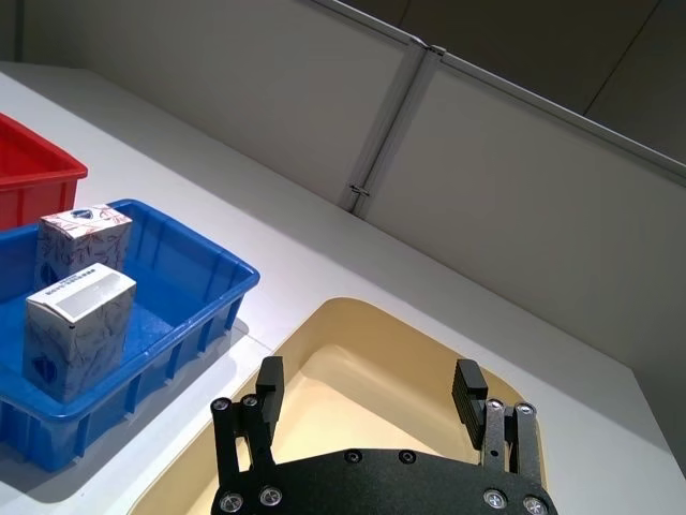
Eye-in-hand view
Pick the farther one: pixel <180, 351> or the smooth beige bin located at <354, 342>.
The smooth beige bin located at <354, 342>
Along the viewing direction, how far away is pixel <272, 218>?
Around 72.8cm
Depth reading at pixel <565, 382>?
Around 66.4cm
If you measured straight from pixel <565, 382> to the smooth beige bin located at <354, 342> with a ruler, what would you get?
Around 39.2cm
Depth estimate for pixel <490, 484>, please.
Around 10.9cm
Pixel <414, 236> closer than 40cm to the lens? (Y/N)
N
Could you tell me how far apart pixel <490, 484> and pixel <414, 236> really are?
Around 77.6cm
